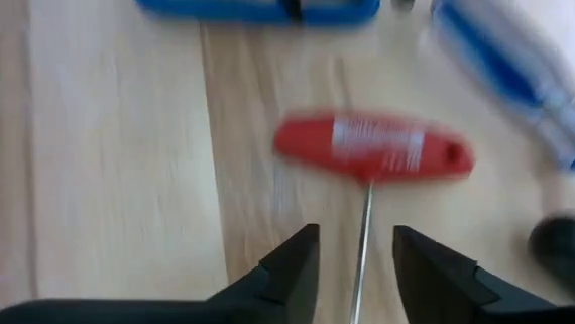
how far r the fingers from the red T-handled key @ [373, 148]
(in metres) Tell me briefly.
=> Something like 0.034 m.
